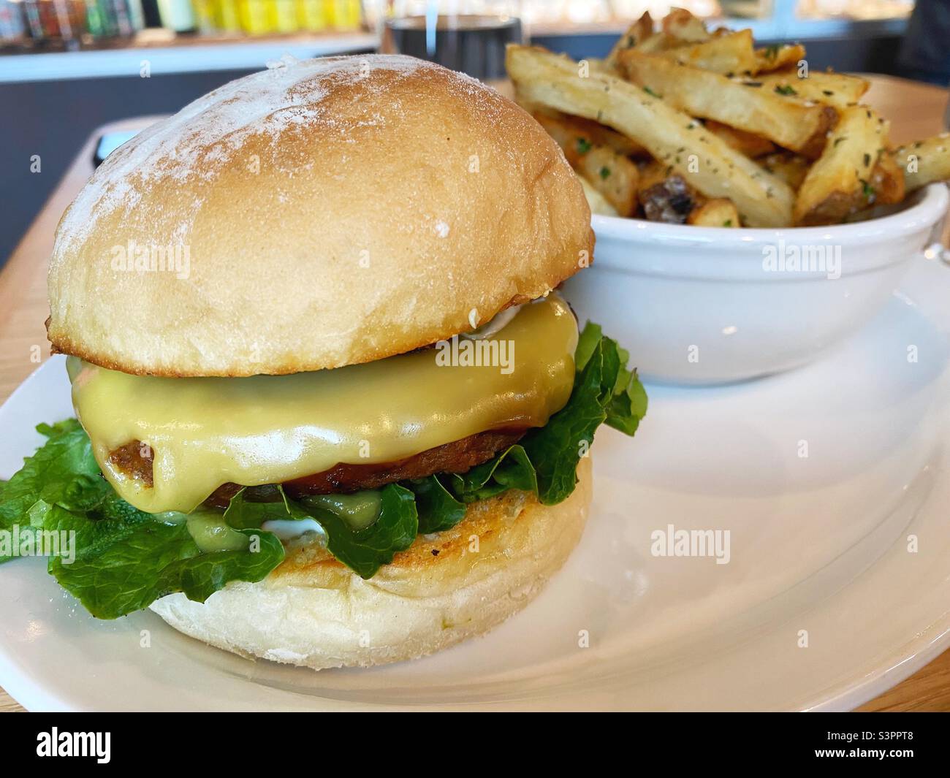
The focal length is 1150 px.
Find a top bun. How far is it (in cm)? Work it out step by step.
Pixel: (313, 222)
Opposite edges: (51, 275), (572, 173)
Size in the image = sqrt((572 - 51)^2 + (275 - 173)^2) = 531 px
Actual size: about 10.5 cm
Distance from the camera = focal length * actual size / size in the image = 1150 * 10.5 / 531 = 22.7 cm
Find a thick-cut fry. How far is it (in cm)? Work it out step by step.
Pixel: (655, 134)
Opposite edges: (509, 48), (788, 208)
Size in the image = sqrt((788 - 509)^2 + (208 - 48)^2) = 322 px
Actual size: about 8.5 cm
Distance from the camera = focal length * actual size / size in the image = 1150 * 8.5 / 322 = 30.4 cm
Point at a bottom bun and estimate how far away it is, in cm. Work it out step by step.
Pixel: (398, 591)
Opposite edges: (177, 629), (576, 541)
Size in the image = sqrt((576 - 177)^2 + (629 - 541)^2) = 409 px
Actual size: about 8.6 cm
Distance from the camera = focal length * actual size / size in the image = 1150 * 8.6 / 409 = 24.2 cm
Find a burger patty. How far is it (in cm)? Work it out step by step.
Pixel: (348, 472)
Opposite edges: (115, 467), (519, 438)
Size in the image = sqrt((519 - 115)^2 + (467 - 438)^2) = 405 px
Actual size: about 8.5 cm
Distance from the camera = focal length * actual size / size in the image = 1150 * 8.5 / 405 = 24.1 cm
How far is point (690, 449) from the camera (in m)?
0.31
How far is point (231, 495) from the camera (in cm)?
24.0
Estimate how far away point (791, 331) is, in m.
0.32
